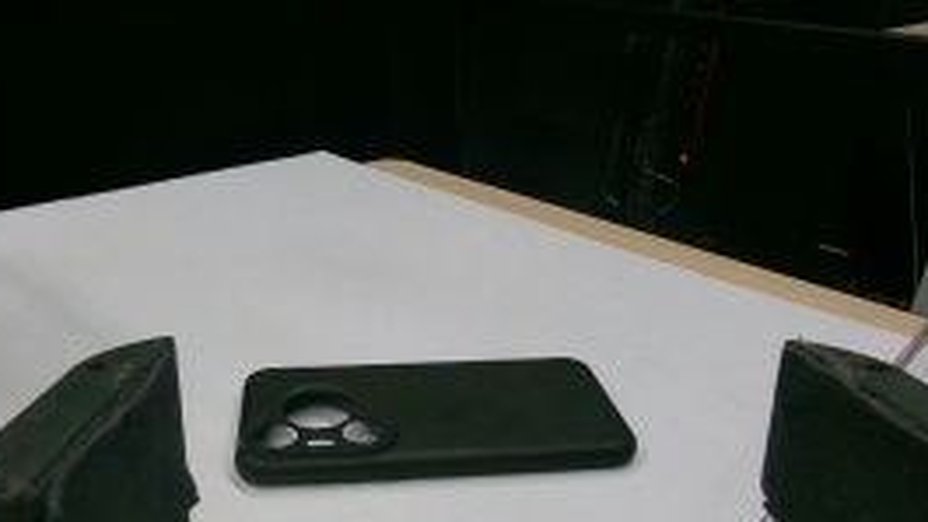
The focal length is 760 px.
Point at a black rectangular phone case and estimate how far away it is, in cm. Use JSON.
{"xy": [509, 415], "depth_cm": 32.7}
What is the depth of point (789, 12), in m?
1.75
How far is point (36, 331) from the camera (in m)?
0.40
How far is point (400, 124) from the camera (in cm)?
165.9
